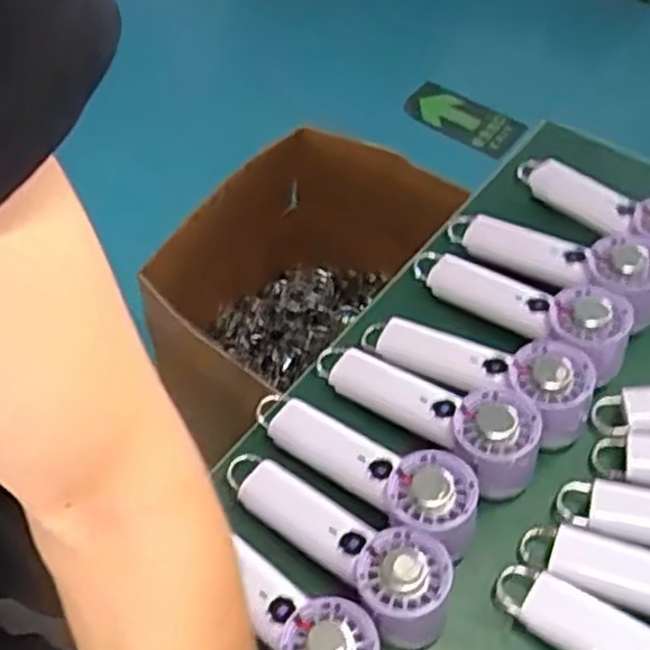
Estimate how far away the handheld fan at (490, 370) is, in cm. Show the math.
Edge pixels: (379, 321), (580, 434)
Physical size ≈ 19.6 cm
Apparent size = √((580 - 379)² + (434 - 321)²) = 231 px
Focal length ≈ 810 px
Distance = focal length · physical size / apparent size = 810 · 19.6 / 231 = 68.7 cm
